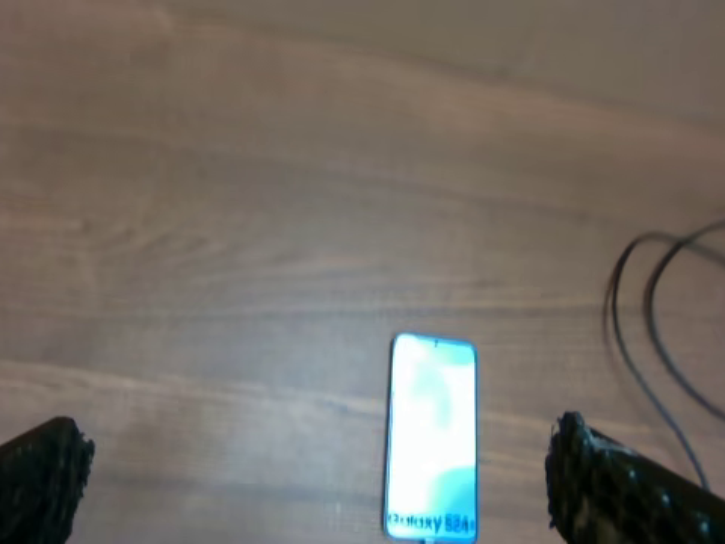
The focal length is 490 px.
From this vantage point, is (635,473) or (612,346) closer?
(635,473)

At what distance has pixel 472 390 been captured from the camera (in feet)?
1.402

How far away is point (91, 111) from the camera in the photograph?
43.5 cm

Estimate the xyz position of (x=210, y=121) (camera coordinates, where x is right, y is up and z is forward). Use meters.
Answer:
(-0.147, 0.145, 0.464)

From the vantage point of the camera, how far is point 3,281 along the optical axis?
367 mm

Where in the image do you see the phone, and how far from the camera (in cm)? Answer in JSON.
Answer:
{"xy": [432, 438], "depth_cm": 40.5}

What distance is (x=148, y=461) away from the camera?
1.154 ft

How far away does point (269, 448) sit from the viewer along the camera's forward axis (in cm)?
37.7

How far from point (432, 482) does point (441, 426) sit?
4.4cm

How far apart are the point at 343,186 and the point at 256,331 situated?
0.545 feet

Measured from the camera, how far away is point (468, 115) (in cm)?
54.8

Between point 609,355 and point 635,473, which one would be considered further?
point 609,355

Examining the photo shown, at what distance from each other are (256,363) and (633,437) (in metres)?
0.349

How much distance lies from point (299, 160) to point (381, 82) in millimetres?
140

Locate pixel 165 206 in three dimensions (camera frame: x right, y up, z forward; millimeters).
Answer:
(-175, 58, 423)

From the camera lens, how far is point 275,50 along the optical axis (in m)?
0.513

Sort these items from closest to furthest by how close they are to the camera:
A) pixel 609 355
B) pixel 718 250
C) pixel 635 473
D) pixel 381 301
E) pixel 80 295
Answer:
pixel 635 473 < pixel 80 295 < pixel 381 301 < pixel 609 355 < pixel 718 250

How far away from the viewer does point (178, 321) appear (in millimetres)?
392
